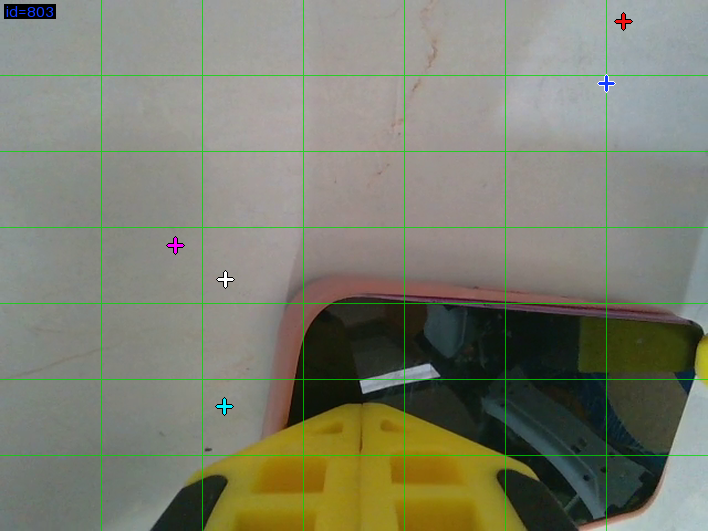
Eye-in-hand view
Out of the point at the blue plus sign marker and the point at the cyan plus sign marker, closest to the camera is the point at the cyan plus sign marker.
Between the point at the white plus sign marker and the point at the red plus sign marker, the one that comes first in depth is the point at the white plus sign marker.
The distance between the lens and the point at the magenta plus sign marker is 82 mm.
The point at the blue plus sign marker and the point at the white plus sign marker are 125 mm apart.
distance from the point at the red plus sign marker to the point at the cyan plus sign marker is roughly 154 mm
